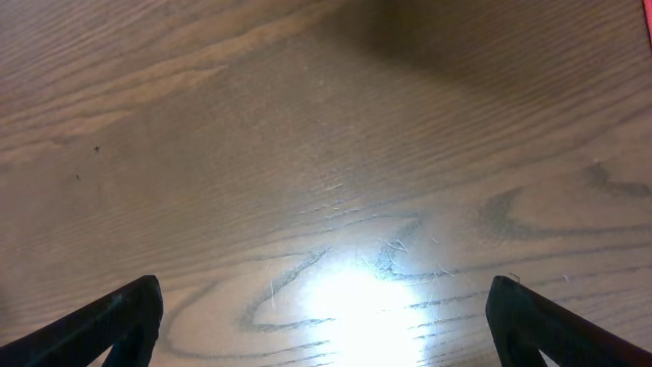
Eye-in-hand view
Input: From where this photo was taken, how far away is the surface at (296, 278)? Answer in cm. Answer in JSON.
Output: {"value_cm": 29.8}
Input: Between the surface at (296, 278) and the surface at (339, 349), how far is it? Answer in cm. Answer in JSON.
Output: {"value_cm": 7.4}
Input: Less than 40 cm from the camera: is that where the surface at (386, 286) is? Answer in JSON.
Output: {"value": true}
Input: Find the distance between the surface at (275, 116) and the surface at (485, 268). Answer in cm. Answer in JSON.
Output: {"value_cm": 21.5}
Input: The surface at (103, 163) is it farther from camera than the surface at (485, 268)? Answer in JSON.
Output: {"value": true}
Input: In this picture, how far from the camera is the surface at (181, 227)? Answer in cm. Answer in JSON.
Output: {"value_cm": 31.9}
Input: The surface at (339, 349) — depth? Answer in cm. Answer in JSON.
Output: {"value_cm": 29.6}
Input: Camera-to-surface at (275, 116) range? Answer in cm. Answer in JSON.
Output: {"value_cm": 29.0}
